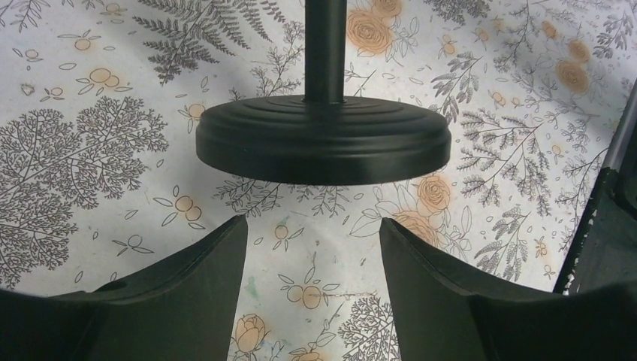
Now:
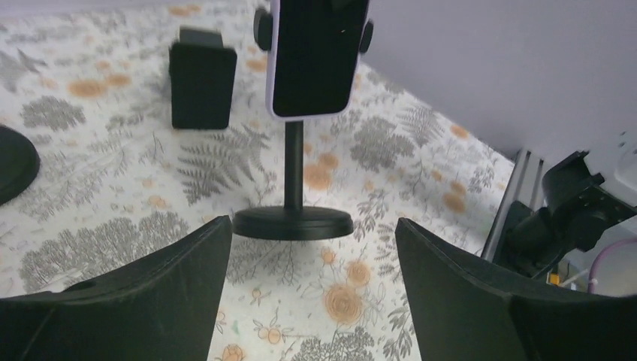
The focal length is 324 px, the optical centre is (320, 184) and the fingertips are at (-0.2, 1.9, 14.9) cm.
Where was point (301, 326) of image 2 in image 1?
[351, 279]
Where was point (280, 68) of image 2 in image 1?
out of view
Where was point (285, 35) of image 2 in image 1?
out of view
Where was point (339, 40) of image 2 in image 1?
out of view
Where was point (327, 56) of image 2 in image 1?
out of view
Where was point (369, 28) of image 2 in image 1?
out of view
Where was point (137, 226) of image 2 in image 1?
[75, 125]
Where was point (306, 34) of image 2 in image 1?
out of view
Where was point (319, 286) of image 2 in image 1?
[377, 214]
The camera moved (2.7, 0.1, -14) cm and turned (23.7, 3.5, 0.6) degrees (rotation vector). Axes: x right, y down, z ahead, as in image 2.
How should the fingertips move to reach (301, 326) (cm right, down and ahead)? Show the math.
In image 1: (351, 279)
Lens distortion: small
With the camera's turn undone = (351, 279) rotated by (-23.7, -3.5, -0.6) degrees = (338, 455)
Disparity in y = 455 − 326 = 129 px
Pixels from centre = 455 − 184 = 271 px
Depth = (focal length × move down − pixels from centre × move ahead) ÷ disparity = (324 × 0.1 − 271 × (-14)) ÷ 129 = (32.4 − (-3794)) ÷ 129 = 3826.4 ÷ 129 = 29.7 cm
Right of the camera = (x − centre x) × depth ÷ focal length = (301 − 320) × 29.7 ÷ 324 = -1.7 cm
Down from the camera = (y − centre y) × depth ÷ focal length = (326 − 184) × 29.7 ÷ 324 = 13.0 cm
Offset = (right, down, depth) − fingertips = (-1.7, 13.0, 29.7) − (-0.2, 1.9, 14.9) = (-1.5, 11.1, 14.8) cm
Between the fingers? no
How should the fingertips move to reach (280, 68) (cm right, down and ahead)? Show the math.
In image 1: out of view, so can't triangulate
Estimated depth ≈ 23.5 cm
Right of the camera = (x − centre x) × depth ÷ focal length = (280 − 320) × 23.5 ÷ 324 = -2.9 cm
Down from the camera = (y − centre y) × depth ÷ focal length = (68 − 184) × 23.5 ÷ 324 = -8.4 cm
Offset = (right, down, depth) − fingertips = (-2.9, -8.4, 23.5) − (-0.2, 1.9, 14.9) = (-2.7, -10.3, 8.6) cm
Between the fingers? no
